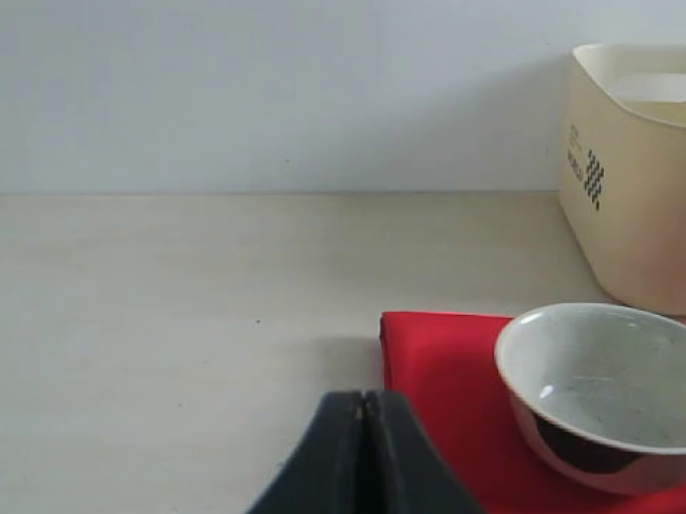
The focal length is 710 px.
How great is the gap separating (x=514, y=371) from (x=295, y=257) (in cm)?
23.6

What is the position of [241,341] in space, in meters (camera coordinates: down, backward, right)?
(0.056, -0.470, -0.066)

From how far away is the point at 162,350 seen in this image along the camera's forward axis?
46.2cm

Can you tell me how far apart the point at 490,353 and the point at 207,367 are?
17.6 cm

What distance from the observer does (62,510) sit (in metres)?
0.352

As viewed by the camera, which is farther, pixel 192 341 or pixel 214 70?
pixel 214 70

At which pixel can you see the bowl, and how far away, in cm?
[624,391], 38.9 cm

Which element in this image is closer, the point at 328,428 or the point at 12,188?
the point at 328,428

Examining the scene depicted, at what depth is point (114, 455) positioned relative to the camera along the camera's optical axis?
383mm

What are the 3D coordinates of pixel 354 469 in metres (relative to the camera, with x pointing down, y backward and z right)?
(0.027, -0.091, 0.001)

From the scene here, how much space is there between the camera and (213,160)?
0.653 meters

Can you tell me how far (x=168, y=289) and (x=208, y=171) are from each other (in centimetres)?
16.8

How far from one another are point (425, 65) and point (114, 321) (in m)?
0.330

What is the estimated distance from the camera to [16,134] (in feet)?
2.095

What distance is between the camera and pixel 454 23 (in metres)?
0.593

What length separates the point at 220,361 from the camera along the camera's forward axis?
0.452 metres

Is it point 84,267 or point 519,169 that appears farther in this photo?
point 519,169

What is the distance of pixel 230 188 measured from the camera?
66.8 centimetres
